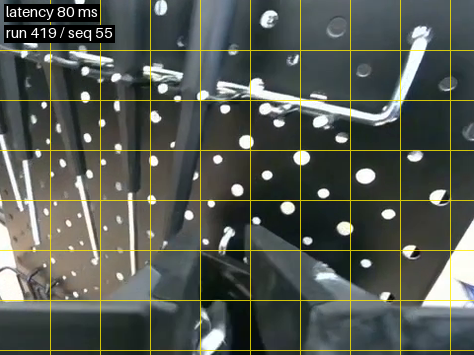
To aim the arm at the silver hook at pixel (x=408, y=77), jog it six centimetres right and five centimetres up.
